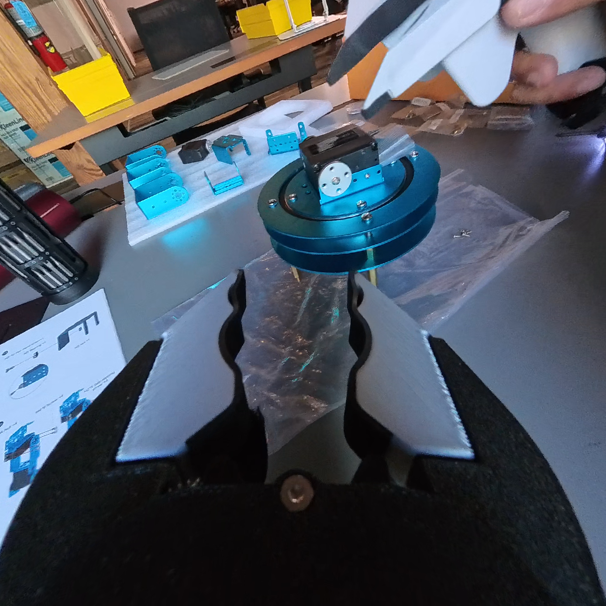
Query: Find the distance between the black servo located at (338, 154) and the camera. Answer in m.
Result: 0.171 m
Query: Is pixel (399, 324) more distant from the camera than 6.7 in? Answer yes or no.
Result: no
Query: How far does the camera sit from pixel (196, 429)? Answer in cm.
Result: 6.6 cm
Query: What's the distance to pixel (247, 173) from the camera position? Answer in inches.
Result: 16.4 in
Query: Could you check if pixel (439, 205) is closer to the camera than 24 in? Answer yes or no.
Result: yes
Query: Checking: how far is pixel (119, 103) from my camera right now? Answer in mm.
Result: 1099 mm
